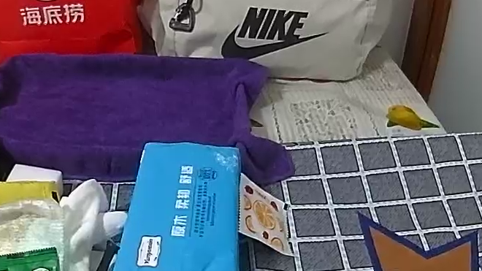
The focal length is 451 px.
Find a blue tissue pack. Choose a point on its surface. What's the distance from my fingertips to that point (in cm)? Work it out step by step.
Where the fingertips would meet: pixel (178, 269), depth ~ 12.9 cm
Blue tissue pack: pixel (183, 228), depth ~ 32.8 cm
Ahead = object depth - fingertip depth = 32.8 - 12.9 = 19.9 cm
Right of the fingertips ~ 0.5 cm
Down from the fingertips ~ 2.4 cm
Straight-line distance = sqrt(ahead**2 + right**2 + down**2) = sqrt(19.9**2 + 0.5**2 + 2.4**2) = 20.1 cm
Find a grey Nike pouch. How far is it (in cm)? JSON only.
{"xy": [276, 3], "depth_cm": 56.4}
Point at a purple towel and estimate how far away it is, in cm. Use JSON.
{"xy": [122, 107], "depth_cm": 55.8}
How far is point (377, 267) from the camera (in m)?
0.355
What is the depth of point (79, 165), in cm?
44.5
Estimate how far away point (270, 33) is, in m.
0.572
